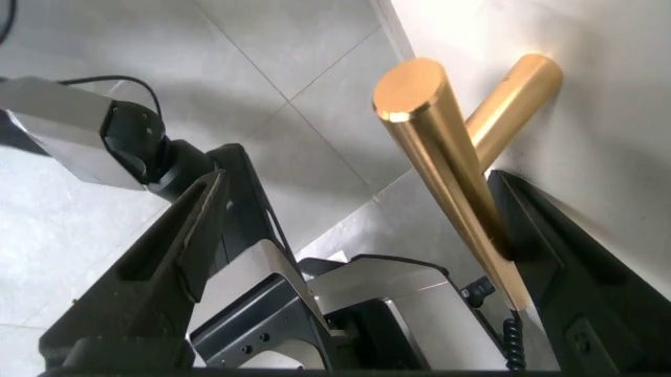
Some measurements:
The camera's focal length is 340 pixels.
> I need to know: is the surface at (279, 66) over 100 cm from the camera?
no
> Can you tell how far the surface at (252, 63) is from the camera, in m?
0.566
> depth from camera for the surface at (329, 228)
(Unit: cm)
94.2
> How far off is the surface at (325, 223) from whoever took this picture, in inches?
36.3
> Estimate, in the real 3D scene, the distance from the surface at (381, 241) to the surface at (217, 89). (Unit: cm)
50.7
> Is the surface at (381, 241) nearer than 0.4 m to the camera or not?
no
